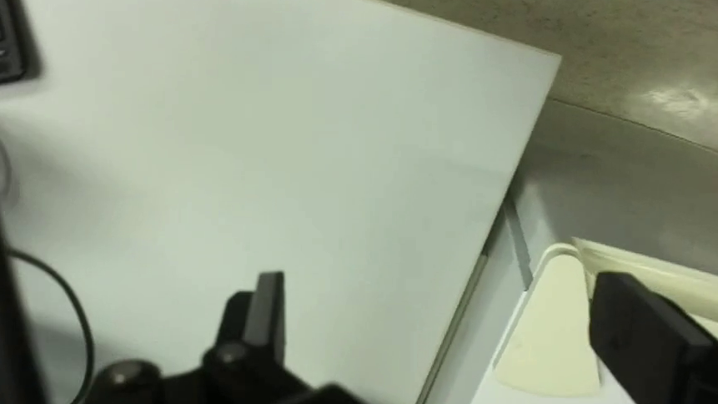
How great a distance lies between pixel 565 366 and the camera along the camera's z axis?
1.641 ft

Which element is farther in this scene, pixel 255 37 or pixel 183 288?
pixel 183 288

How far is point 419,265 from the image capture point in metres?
0.627

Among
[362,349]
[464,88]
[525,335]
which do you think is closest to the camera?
[525,335]

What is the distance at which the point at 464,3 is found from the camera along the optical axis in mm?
1403

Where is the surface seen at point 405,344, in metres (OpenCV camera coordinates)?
(0.050, 0.153, 0.652)

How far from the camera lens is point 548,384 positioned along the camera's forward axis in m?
0.507

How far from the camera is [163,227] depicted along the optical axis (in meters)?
0.670

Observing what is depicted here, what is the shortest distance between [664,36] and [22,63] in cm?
125.5

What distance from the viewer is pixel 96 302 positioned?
0.713 m

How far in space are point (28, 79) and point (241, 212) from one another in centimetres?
26.9

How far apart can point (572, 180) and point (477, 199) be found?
5.98 inches

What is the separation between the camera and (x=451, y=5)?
1.408m

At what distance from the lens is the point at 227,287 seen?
0.676 meters

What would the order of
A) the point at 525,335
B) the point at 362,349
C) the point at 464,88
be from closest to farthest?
the point at 525,335 < the point at 464,88 < the point at 362,349

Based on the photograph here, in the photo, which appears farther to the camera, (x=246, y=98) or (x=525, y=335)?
(x=246, y=98)

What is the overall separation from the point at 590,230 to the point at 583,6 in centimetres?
99.3

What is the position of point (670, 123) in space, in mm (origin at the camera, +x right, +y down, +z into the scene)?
(688, -173, 1405)

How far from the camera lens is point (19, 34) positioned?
24.11 inches

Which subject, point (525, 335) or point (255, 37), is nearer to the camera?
point (525, 335)

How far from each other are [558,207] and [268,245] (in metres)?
0.294

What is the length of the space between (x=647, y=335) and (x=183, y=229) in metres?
0.585

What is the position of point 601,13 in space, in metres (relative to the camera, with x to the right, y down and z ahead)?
(0.518, -0.402, 1.365)
